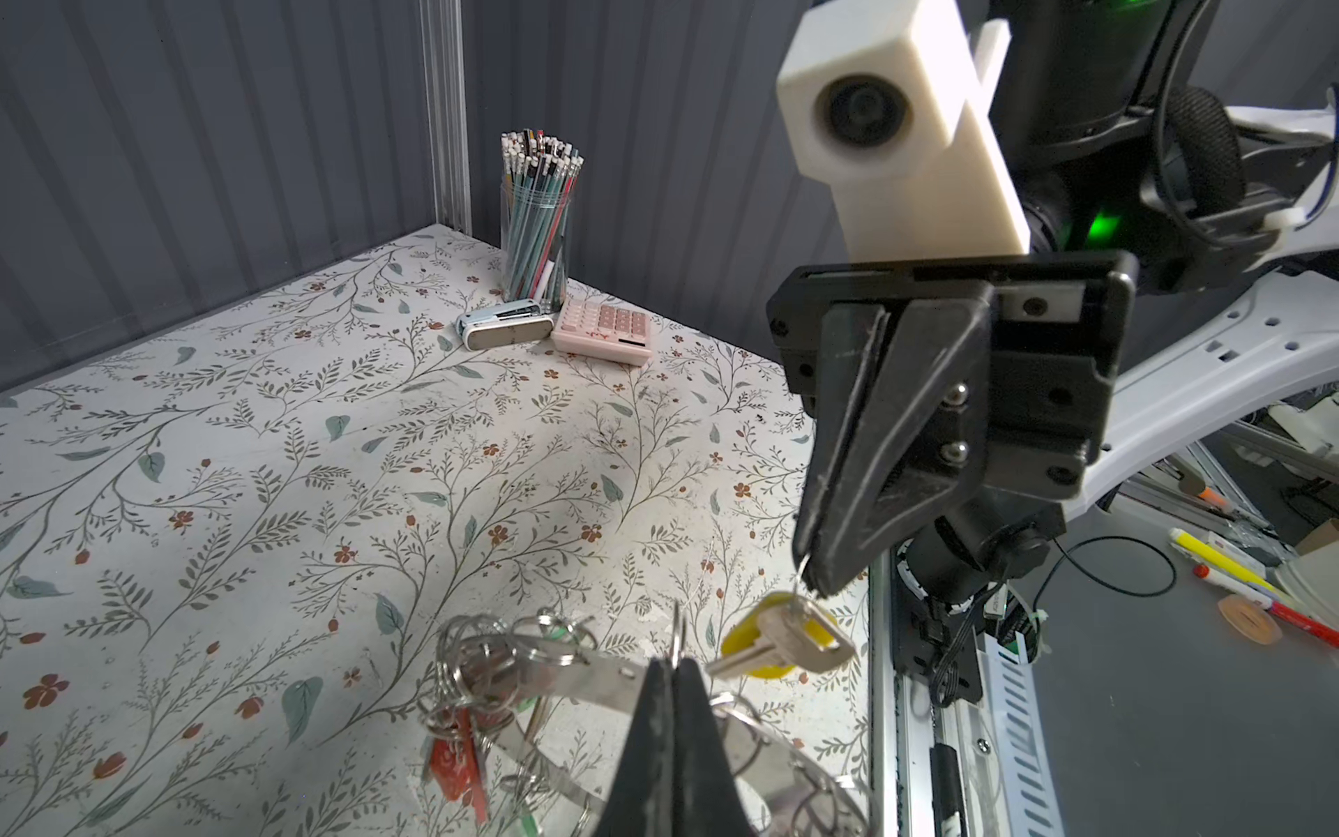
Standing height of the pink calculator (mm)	30
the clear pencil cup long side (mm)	124
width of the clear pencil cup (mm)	79
